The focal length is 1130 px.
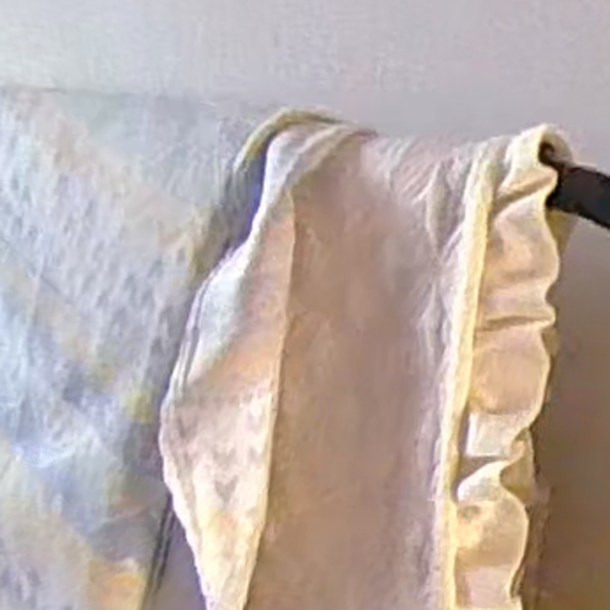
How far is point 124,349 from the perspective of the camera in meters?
0.590

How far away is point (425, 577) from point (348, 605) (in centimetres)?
7.2

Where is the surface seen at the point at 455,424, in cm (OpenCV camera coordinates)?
(6.1, 4.8, 45.6)

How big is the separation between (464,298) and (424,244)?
0.035m

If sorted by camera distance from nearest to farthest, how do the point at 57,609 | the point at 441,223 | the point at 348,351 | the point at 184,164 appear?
the point at 441,223
the point at 348,351
the point at 184,164
the point at 57,609

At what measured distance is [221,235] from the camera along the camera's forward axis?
0.538 meters

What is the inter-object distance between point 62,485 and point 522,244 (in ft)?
1.091

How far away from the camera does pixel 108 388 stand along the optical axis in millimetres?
610

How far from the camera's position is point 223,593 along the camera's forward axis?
22.10 inches

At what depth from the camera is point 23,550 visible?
0.677 metres

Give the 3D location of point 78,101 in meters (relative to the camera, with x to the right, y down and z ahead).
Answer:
(-0.126, -0.113, 0.639)

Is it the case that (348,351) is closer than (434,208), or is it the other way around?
(434,208)

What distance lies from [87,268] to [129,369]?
0.062 meters

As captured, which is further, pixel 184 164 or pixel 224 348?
pixel 184 164

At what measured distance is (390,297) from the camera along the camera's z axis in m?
0.494

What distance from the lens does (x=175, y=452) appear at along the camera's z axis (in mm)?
526

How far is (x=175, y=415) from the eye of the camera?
524 mm

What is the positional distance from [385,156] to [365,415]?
11.7 centimetres

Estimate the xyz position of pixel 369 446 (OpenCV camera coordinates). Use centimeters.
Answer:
(3.0, 6.6, 52.1)

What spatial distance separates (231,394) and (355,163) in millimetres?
121

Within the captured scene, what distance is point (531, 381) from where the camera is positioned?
434mm

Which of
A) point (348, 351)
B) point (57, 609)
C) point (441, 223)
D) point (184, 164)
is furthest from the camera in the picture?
point (57, 609)

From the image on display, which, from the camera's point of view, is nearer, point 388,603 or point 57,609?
point 388,603
